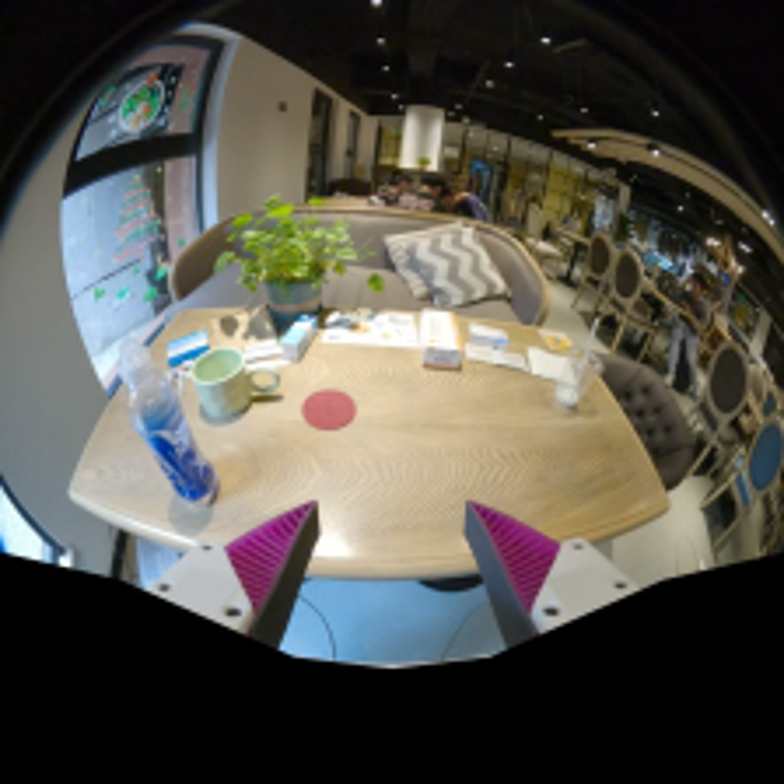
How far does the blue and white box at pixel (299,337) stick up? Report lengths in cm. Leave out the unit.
3.8
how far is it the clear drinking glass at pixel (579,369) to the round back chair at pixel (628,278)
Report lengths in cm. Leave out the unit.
238.3
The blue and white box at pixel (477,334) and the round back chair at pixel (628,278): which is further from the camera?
round back chair
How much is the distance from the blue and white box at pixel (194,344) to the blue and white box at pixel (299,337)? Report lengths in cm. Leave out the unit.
24.7
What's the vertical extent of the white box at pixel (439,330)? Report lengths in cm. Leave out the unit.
4.7
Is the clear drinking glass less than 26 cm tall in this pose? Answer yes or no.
Yes
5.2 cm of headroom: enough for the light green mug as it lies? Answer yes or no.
No
